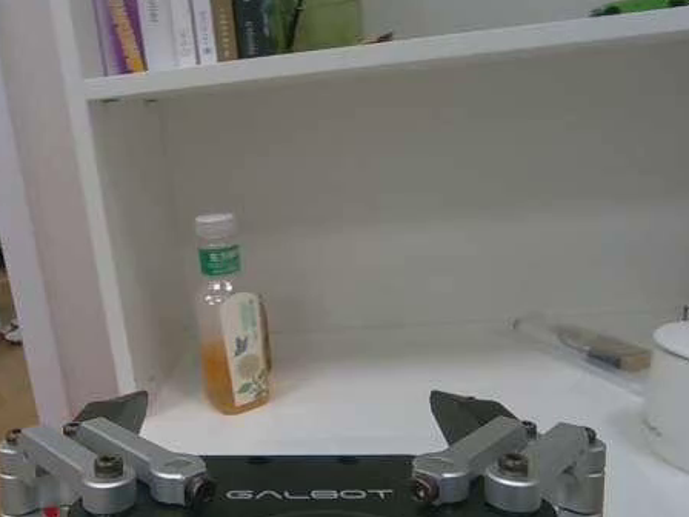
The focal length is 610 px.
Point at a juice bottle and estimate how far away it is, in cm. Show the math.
Position in the image: (228, 310)
Edges: (220, 214), (241, 413)
Span in the image = √((241 − 220)² + (413 − 214)²) = 200 px
Physical span ≈ 20.5 cm
Depth = focal length × physical span ÷ span in the image = 610 × 20.5 ÷ 200 = 62.5 cm
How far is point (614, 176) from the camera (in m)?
0.73
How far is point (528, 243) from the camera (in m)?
0.77
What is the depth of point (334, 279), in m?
0.81
